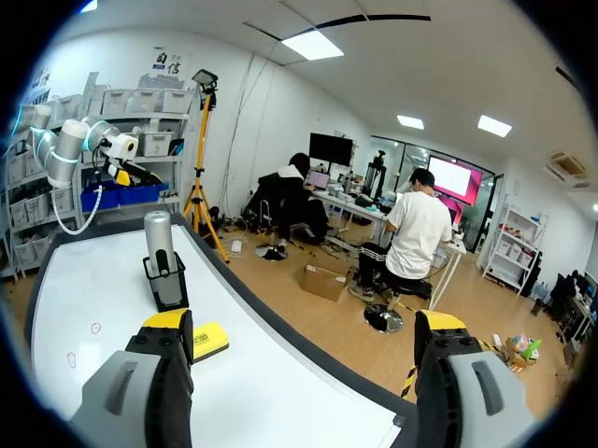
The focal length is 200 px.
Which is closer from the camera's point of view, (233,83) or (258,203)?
(258,203)

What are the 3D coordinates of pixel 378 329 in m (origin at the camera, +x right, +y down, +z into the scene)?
(0.603, 0.810, 1.357)

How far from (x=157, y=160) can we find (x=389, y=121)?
5077mm

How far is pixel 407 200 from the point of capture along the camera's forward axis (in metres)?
1.224

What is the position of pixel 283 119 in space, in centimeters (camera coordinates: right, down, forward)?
(-34.1, -184.0, 294.1)

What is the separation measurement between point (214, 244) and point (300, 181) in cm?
113.2

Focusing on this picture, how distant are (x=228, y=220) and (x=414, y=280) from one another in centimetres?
233.5

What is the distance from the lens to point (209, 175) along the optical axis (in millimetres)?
2376

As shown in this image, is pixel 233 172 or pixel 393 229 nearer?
pixel 393 229

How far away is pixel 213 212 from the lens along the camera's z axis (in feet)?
6.620

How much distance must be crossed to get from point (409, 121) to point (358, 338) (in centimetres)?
458.3

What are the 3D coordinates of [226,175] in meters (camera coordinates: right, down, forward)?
(-1.099, -0.747, 2.585)

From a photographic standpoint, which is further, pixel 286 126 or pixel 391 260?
pixel 286 126

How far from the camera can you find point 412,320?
1.473m

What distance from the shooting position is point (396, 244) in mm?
1303

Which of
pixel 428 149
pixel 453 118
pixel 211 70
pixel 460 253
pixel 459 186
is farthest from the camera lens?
pixel 428 149

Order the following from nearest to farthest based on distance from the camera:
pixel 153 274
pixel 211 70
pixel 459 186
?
pixel 153 274 < pixel 459 186 < pixel 211 70

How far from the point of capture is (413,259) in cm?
121.0

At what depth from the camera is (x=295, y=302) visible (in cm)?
154.8

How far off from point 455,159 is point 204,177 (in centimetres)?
583.8

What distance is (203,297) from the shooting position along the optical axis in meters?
0.373

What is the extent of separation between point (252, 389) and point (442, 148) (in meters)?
6.071

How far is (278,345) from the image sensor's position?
30.8 cm
